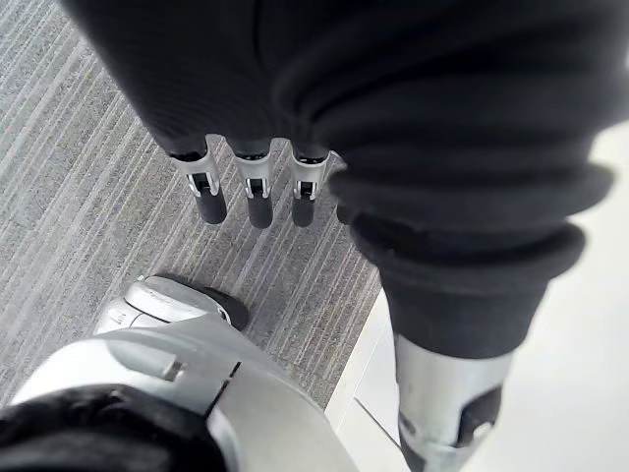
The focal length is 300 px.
What's farther from the viewpoint: point 108,296 or point 254,47? Return JSON. -> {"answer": "point 108,296"}
between point 147,330 and point 120,274 which is further from camera
Return JSON. -> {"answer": "point 120,274"}
How far is point 363,295 from me, looking through this camera (cm)? Return JSON. -> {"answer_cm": 57.7}
I'd like to know the distance between point 572,384 and point 254,47. Measure in cm. Return JSON. -> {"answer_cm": 25.7}
Find the depth of point 572,384. Measure in cm. Return JSON. -> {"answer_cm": 19.2}
Could you estimate how far point 395,449 is from the camera (cm)? Return JSON. -> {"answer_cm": 32.6}
Next, the distance between point 363,295 and point 120,274. Measure in cm. Return JSON. -> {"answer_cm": 43.4}
